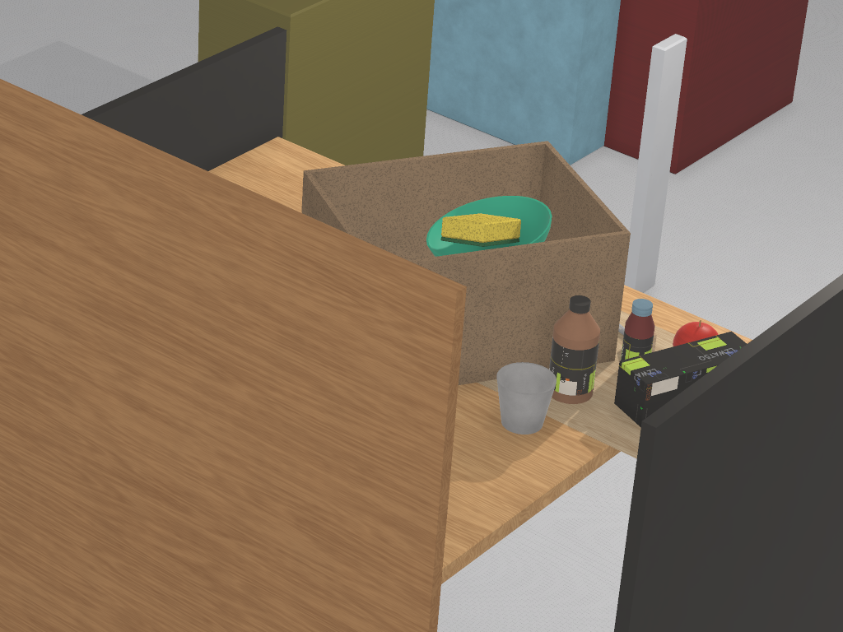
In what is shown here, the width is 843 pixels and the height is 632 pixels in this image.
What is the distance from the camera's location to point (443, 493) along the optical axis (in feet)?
10.248

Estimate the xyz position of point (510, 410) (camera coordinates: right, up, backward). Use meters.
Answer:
(0.126, -0.133, -3.478)

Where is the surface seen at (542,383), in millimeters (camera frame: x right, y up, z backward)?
(174, -96, -3519)

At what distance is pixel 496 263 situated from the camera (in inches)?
138.21

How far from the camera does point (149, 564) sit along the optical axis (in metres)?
3.558

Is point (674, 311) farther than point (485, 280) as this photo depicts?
Yes

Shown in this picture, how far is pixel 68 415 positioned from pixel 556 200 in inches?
32.40

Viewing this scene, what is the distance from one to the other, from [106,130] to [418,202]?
0.652 metres

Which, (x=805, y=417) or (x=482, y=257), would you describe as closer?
(x=805, y=417)

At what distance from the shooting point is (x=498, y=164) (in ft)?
12.421

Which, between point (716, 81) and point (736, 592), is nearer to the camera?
point (736, 592)

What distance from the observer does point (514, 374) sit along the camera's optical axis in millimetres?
3522

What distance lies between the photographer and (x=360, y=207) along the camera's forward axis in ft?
12.247

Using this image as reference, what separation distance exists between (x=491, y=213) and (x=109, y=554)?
773 millimetres

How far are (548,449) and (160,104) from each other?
36.66 inches

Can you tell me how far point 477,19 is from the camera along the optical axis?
5.827 meters

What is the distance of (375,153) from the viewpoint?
530.2 centimetres

